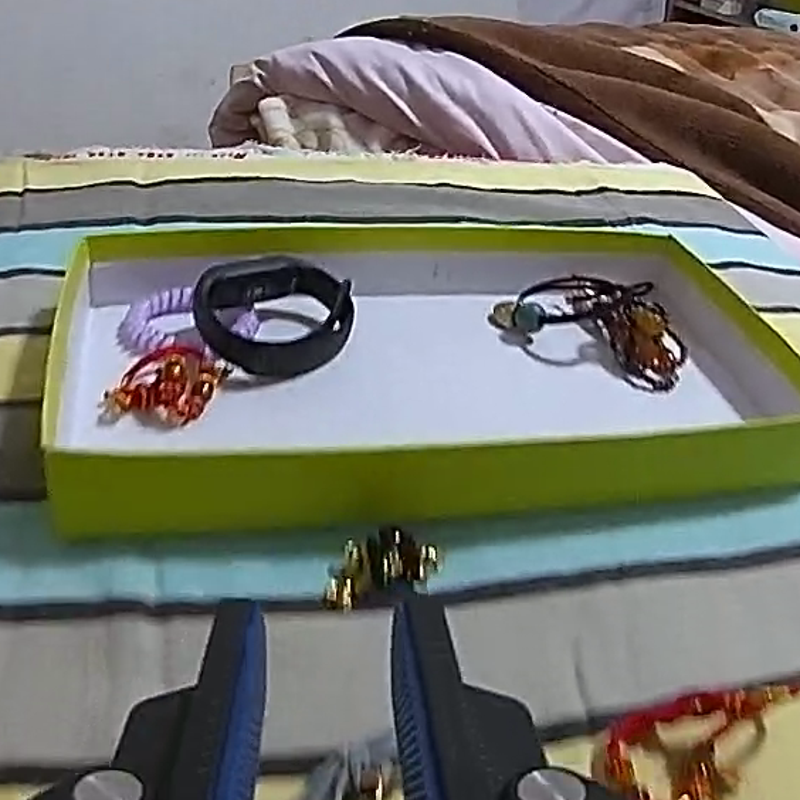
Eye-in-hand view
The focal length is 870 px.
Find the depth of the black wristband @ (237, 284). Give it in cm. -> Approx. 34.4 centimeters.
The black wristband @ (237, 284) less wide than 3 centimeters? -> No.
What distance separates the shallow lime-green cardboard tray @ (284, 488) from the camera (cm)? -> Approx. 25.1 centimeters.
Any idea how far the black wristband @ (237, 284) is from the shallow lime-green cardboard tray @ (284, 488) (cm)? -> Approx. 11.9 centimeters.
